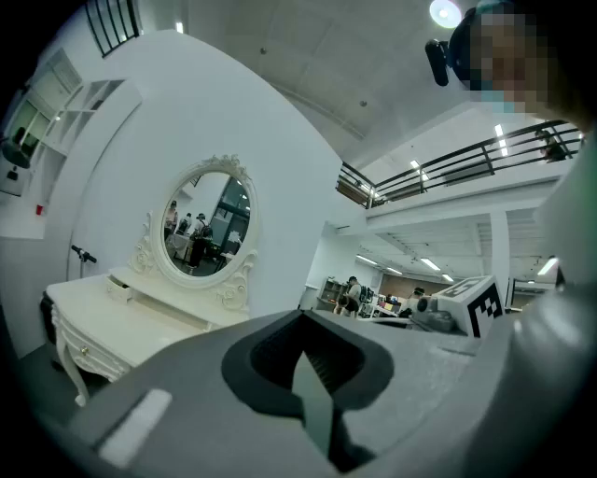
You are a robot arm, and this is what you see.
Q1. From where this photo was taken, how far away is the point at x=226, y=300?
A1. 618 millimetres

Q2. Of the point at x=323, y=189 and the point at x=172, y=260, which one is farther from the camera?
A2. the point at x=323, y=189

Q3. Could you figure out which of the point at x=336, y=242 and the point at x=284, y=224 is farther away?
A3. the point at x=336, y=242

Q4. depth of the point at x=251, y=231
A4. 668 millimetres

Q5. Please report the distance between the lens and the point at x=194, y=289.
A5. 569 millimetres

